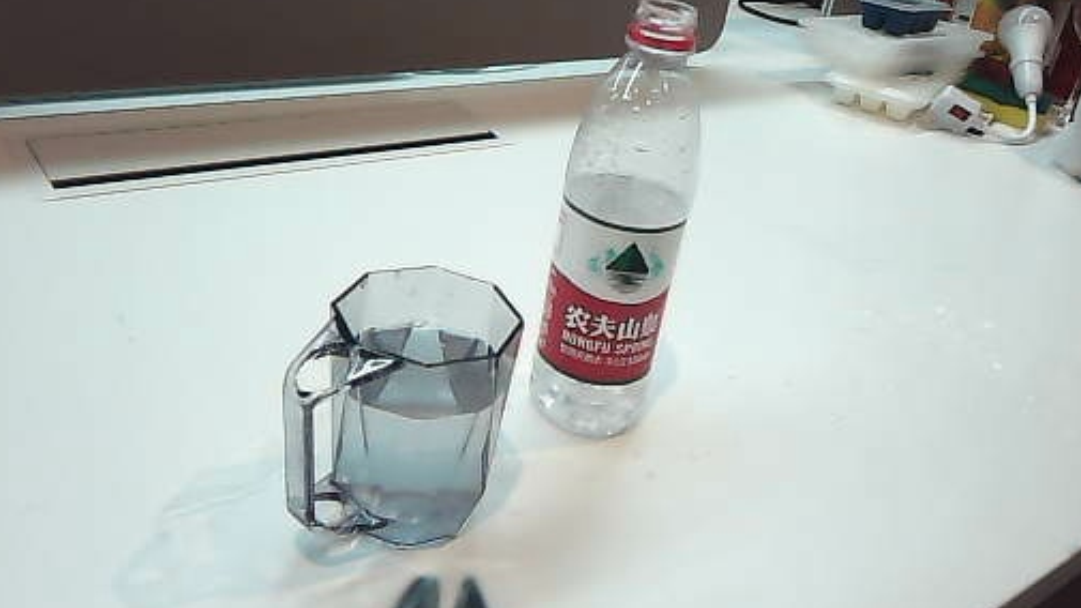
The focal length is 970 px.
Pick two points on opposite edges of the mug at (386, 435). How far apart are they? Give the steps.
True size ≈ 12.7 cm
Edges: (363, 542), (423, 266)
Apparent size = sqrt((423 - 363)^2 + (542 - 266)^2) = 282 px
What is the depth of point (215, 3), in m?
0.84
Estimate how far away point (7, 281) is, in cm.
58.3
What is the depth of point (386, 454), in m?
0.41
